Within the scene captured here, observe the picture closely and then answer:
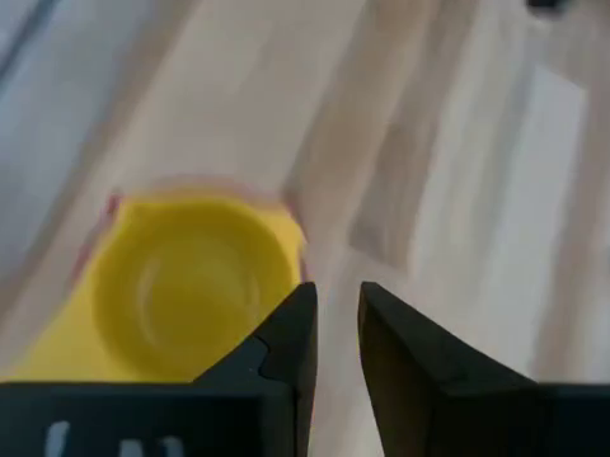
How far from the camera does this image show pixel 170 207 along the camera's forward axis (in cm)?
15.8

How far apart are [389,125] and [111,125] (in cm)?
16.0

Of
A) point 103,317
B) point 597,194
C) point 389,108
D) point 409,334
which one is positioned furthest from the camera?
point 597,194

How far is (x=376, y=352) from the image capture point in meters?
0.084

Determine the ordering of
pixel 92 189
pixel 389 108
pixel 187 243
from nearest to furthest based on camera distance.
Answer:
pixel 187 243, pixel 92 189, pixel 389 108

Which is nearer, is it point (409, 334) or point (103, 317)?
point (409, 334)

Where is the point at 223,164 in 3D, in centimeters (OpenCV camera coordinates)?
(-4.5, -3.5, 22.4)

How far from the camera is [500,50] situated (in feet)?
0.960

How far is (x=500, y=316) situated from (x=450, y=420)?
0.705 feet

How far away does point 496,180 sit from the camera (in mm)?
266

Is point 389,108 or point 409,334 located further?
point 389,108

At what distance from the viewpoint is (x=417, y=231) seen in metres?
0.244

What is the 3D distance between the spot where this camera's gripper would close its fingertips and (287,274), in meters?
0.053

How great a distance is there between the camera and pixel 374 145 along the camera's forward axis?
25.0 centimetres

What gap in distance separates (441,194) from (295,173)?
92 millimetres

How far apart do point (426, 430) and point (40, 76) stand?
240 mm

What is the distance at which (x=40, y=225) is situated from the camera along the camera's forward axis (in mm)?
195

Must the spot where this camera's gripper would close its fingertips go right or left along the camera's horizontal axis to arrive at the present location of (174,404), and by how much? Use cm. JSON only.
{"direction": "left", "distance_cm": 2.0}

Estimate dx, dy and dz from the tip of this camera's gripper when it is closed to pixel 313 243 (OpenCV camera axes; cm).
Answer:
(-0.5, -1.1, 11.7)

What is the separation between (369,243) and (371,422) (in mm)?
95

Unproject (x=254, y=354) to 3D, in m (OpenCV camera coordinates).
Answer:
(-0.008, 0.020, 0.066)

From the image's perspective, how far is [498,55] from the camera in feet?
0.955

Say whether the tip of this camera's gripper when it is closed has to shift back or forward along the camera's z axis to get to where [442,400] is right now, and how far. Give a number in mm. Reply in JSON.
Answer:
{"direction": "back", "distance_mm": 53}

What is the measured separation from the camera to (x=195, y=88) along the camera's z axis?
0.754 ft

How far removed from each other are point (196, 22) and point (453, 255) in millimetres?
204

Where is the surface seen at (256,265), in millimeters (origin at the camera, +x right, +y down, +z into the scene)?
(-20, 15, 168)
